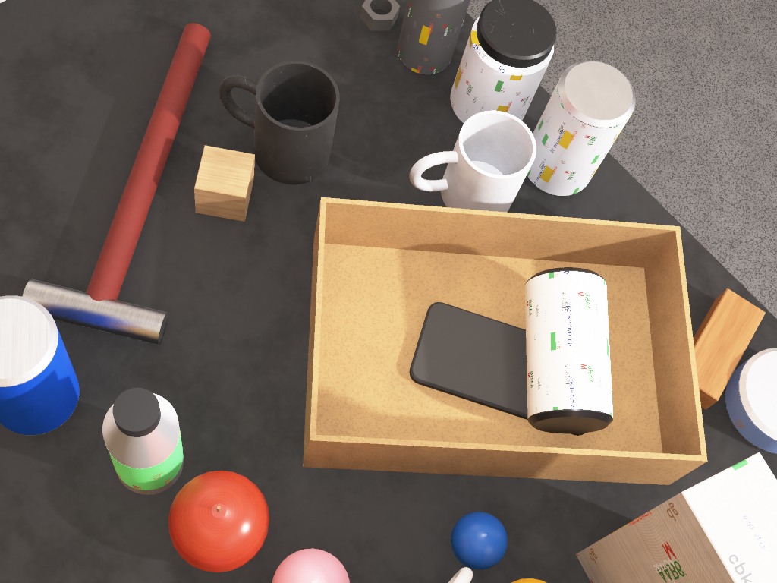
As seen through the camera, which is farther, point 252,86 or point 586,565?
point 252,86

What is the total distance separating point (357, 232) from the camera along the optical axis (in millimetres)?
870

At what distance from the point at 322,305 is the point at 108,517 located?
0.783ft

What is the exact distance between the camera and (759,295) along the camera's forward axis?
172.5 cm

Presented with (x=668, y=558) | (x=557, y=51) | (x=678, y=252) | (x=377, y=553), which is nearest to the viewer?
(x=668, y=558)

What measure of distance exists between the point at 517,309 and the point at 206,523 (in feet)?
1.072

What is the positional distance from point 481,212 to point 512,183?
0.146 feet

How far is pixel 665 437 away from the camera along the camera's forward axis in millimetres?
849

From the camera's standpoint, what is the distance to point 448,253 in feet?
2.958

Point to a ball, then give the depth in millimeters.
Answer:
[479,540], 763 millimeters

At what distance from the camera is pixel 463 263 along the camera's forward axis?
0.900m

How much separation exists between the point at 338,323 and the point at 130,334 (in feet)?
0.553

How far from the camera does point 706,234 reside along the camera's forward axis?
1759 millimetres

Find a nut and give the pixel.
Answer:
(377,19)

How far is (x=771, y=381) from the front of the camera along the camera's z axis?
859 mm

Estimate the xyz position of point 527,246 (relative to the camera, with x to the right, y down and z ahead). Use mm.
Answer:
(120, -39, 889)

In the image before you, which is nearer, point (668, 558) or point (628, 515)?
point (668, 558)

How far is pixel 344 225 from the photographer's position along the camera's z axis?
33.82 inches

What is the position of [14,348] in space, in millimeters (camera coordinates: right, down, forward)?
(-250, 38, 690)
